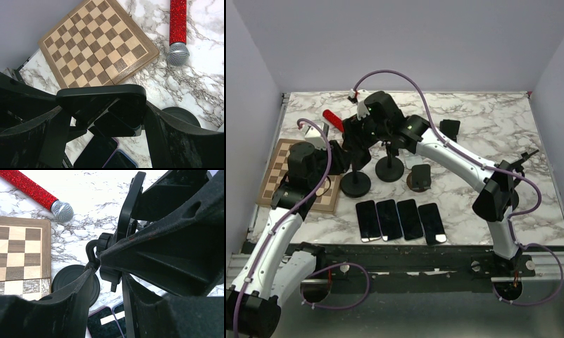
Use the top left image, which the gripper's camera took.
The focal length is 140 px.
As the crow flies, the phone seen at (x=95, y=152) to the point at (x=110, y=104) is 0.319 metres.
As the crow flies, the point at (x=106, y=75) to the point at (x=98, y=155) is 0.221 metres.
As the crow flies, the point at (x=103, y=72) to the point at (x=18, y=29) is 0.316 metres.
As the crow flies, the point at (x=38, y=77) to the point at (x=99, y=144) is 0.311 metres.
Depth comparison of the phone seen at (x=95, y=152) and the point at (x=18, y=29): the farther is the point at (x=18, y=29).
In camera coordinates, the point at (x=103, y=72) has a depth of 0.382 metres.
